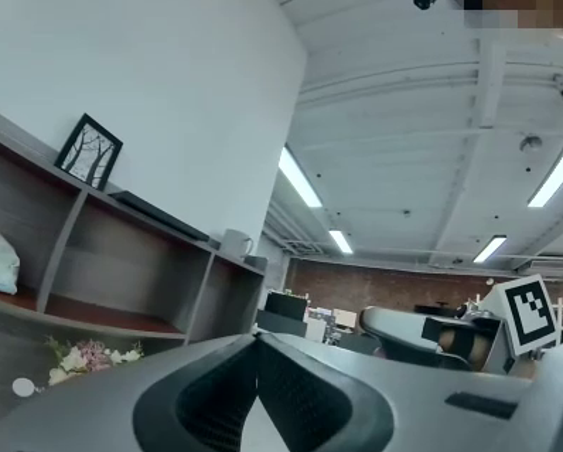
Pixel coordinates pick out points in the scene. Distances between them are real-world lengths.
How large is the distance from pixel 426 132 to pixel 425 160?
58.2 cm

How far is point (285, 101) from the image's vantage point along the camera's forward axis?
1.07 m

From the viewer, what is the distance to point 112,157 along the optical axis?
1.222 feet

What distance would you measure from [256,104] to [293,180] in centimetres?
139.7

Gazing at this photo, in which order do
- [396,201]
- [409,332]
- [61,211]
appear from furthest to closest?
[396,201]
[61,211]
[409,332]

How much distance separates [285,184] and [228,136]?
234.6 centimetres

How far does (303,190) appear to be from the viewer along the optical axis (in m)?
2.38

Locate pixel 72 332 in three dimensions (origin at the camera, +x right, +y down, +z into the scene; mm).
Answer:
(-413, 219, 286)

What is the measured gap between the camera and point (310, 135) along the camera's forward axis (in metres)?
2.19

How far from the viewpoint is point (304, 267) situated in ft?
18.16

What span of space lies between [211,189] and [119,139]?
314mm

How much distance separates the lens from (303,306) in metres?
2.65

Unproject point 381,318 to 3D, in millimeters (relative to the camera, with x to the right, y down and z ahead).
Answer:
(96, 87, 188)

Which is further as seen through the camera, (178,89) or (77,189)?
(178,89)

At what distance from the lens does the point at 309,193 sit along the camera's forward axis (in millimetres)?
2412

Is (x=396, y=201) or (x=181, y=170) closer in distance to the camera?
(x=181, y=170)

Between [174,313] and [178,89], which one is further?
[178,89]

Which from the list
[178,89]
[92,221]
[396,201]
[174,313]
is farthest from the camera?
[396,201]

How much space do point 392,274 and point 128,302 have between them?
17.457ft

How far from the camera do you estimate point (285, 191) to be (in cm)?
322.0

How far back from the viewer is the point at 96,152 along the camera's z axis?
33.6 centimetres

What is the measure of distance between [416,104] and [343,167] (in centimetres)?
113.7

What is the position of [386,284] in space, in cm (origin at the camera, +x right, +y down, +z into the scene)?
(245.7, 133.4, 468.5)
